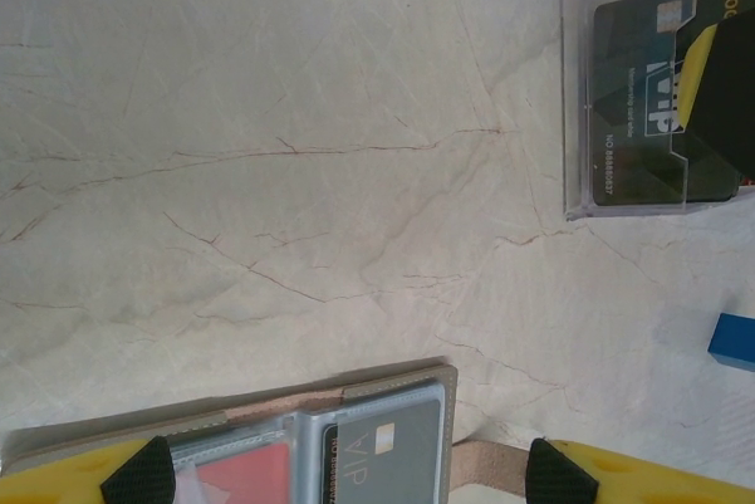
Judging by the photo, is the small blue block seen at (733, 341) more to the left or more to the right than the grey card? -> right
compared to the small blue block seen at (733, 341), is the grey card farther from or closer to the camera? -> closer
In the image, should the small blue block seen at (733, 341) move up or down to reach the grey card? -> down
